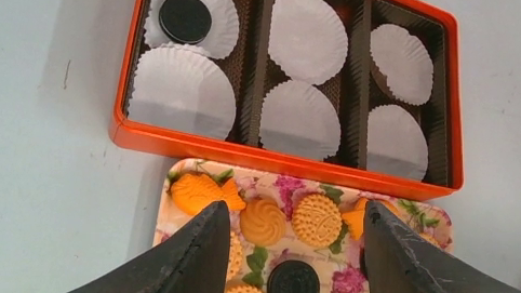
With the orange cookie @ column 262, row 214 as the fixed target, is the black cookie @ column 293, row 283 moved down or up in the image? Up
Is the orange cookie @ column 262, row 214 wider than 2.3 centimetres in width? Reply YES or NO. YES
